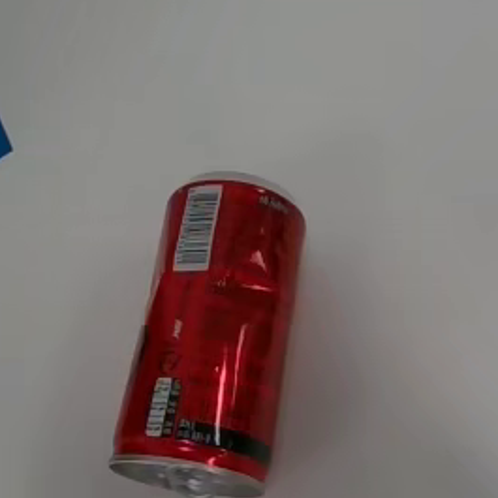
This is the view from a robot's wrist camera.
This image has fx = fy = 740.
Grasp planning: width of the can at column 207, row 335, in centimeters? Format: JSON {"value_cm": 4.8}
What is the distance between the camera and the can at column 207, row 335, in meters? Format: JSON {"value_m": 0.234}
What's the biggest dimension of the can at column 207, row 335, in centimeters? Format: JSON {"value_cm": 11.2}
